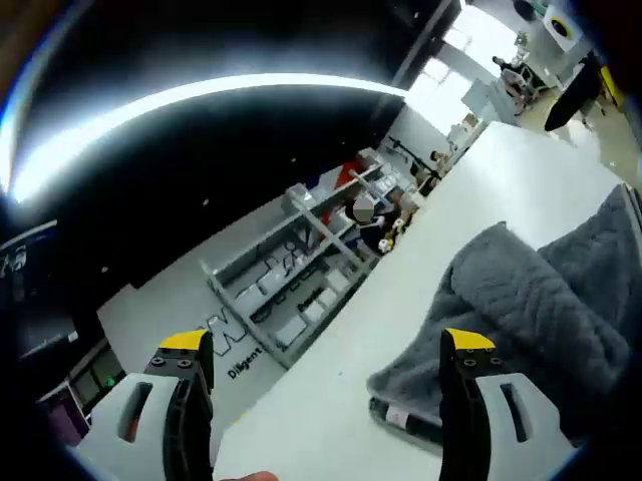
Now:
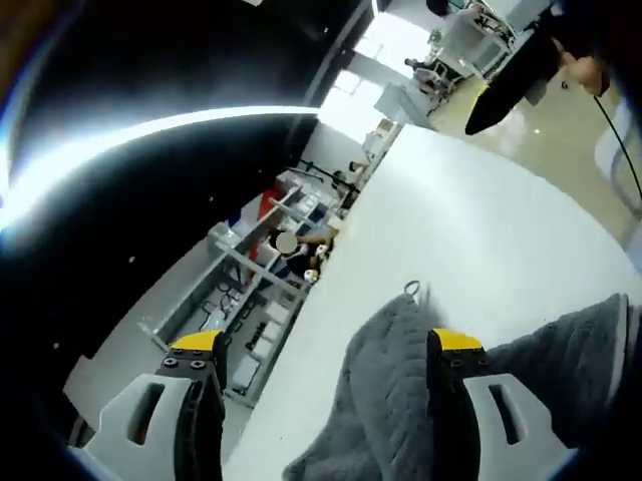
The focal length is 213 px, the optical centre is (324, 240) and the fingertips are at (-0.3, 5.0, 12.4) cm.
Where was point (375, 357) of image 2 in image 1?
[483, 258]
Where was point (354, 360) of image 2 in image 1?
[459, 268]
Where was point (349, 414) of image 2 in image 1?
[445, 321]
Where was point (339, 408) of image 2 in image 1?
[432, 321]
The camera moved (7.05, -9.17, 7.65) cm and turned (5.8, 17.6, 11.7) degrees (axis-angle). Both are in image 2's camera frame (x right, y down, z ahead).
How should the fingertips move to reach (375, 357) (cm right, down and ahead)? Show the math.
Same point in image 1: (483, 258)
Lens distortion: too large to triangulate
Depth ≈ 19.4 cm
Right of the camera ≈ 5.3 cm
Down from the camera ≈ 12.2 cm
Offset = (right, down, depth) - fingertips = (5.3, 12.2, 19.4) - (-0.3, 5.0, 12.4) = (5.6, 7.2, 7.0) cm
Between the fingers? no
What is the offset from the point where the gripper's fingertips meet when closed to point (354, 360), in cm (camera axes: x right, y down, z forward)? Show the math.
Same point in image 1: (459, 268)
Lens distortion: too large to triangulate
Depth ≈ 21.8 cm
Right of the camera ≈ 3.4 cm
Down from the camera ≈ 13.9 cm
Offset = (right, down, depth) - fingertips = (3.4, 13.9, 21.8) - (-0.3, 5.0, 12.4) = (3.7, 8.9, 9.4) cm
Between the fingers? no
